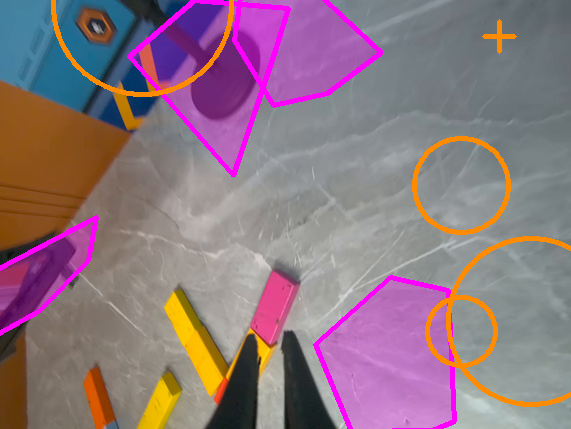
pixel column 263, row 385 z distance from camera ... 250 mm
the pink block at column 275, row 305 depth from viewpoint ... 238 mm
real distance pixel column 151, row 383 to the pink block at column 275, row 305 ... 246 mm
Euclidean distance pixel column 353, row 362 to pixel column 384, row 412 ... 36 mm
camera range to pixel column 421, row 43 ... 214 mm
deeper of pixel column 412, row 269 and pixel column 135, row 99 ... pixel column 135, row 99
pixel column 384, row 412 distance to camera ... 197 mm
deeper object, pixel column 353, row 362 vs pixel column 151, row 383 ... pixel column 151, row 383
